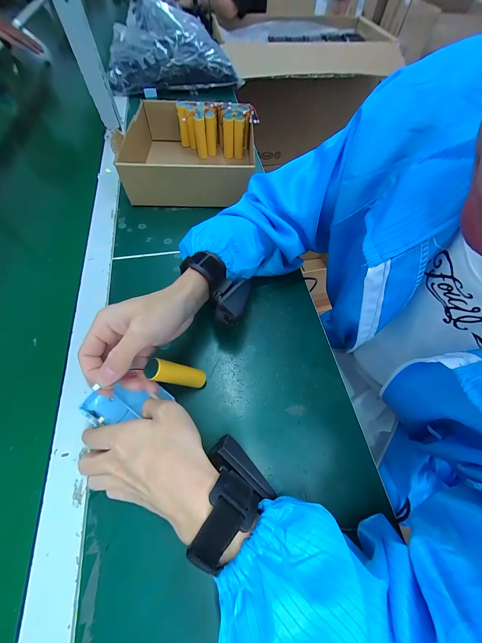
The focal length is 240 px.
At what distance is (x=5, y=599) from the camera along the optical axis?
0.503 m

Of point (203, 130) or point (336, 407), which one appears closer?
point (336, 407)

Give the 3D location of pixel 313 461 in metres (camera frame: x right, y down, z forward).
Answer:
(0.080, 0.155, 0.263)

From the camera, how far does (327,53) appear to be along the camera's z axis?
88.8 cm

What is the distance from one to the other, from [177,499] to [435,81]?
384 millimetres

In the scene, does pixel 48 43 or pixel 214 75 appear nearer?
pixel 214 75

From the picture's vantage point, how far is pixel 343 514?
0.229 metres

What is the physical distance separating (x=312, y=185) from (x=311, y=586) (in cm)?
35.1

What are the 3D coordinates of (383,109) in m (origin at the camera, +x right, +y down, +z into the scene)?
(0.127, -0.188, 0.211)

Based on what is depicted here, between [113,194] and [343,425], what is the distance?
546 millimetres

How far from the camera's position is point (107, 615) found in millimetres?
198

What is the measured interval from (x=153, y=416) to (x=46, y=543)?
15.4cm

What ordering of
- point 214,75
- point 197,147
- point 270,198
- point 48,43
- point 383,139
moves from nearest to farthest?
point 383,139 → point 270,198 → point 197,147 → point 214,75 → point 48,43

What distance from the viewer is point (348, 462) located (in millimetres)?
260

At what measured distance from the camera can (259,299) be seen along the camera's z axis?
356 mm

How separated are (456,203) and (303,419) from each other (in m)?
0.243

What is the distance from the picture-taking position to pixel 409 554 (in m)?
0.171

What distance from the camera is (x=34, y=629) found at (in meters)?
0.192

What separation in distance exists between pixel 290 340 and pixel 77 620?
1.075 feet

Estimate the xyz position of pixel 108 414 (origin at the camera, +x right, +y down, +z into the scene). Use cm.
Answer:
(-14.4, 10.1, 25.7)

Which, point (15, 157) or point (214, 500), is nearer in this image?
point (214, 500)

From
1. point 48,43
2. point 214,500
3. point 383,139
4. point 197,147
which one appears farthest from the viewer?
point 48,43

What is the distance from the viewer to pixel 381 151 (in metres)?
0.216
